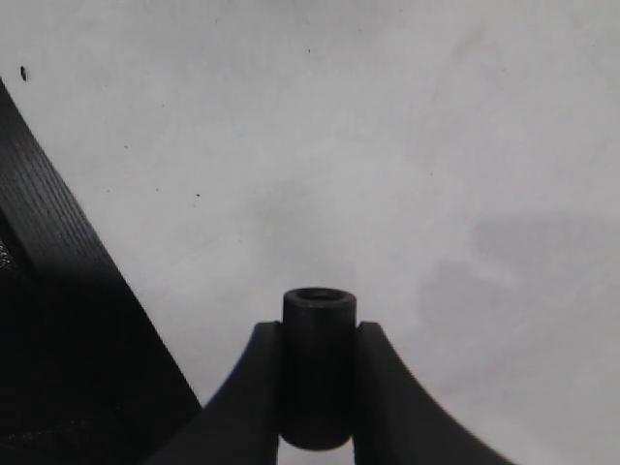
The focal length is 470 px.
> What's the straight distance from the spot at pixel [429, 186] over to the short black cylindrical sleeve at [319, 388]? Answer in a sentence.
That's roughly 8 inches.
> I need to know which is nearer the camera, the spot at pixel [340, 72] or the short black cylindrical sleeve at [319, 388]. Answer in a sentence.
The short black cylindrical sleeve at [319, 388] is closer.
> Tell me which of the spot at pixel [258, 358] and the spot at pixel [429, 186] sits nearer to the lens. Answer in a sentence.
The spot at pixel [258, 358] is closest.
> What's the range from the camera to the spot at pixel [566, 59]? Answer in a sentence.
The depth is 11 inches.
> Distance from the spot at pixel [399, 96] to the spot at pixel [566, 59]? Answer in a sentence.
They're about 4 inches apart.
> Tell me: the spot at pixel [454, 437] or the spot at pixel [347, 350], which is nearer the camera? Answer in a sentence.
The spot at pixel [454, 437] is closer to the camera.
